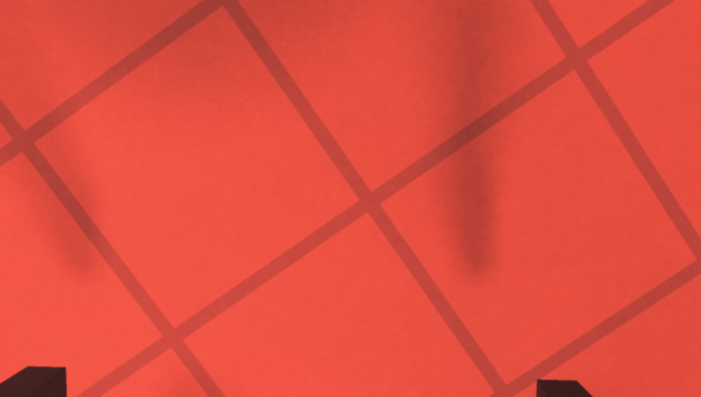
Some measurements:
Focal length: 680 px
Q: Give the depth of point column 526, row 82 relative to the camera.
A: 144 millimetres
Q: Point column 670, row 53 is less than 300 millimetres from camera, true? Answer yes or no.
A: yes
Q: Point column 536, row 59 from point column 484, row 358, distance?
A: 66 millimetres
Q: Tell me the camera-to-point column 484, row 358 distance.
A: 151 millimetres
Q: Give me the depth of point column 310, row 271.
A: 149 millimetres
